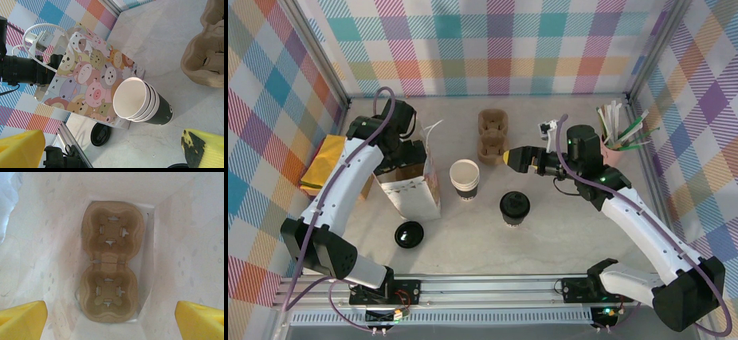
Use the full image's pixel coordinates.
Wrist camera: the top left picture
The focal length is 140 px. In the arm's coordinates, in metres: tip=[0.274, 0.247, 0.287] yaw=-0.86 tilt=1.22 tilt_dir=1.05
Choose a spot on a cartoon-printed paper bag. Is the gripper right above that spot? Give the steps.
Cartoon-printed paper bag: at (91, 84)
Spot straight below the gripper: (215, 165)
Error right in the picture ≈ -0.151 m
Error up in the picture ≈ 0.167 m
Picture right, in the arm's axes = (cos(yaw), sin(yaw)) = (cos(-0.86), sin(-0.86)) = (0.652, -0.758)
Picture up, in the arm's axes = (-sin(yaw), cos(yaw)) = (0.758, 0.652)
Move = error right × picture right + error up × picture up = -0.151 × (0.652, -0.758) + 0.167 × (0.758, 0.652) = (0.028, 0.223) m
New position = tip + move = (0.274, 0.247) + (0.028, 0.223) = (0.302, 0.470) m
Distance to move = √(0.028² + 0.223²) = 0.225 m
Lined up (within 0.02 m)? 0.225 ≥ 0.02, so no
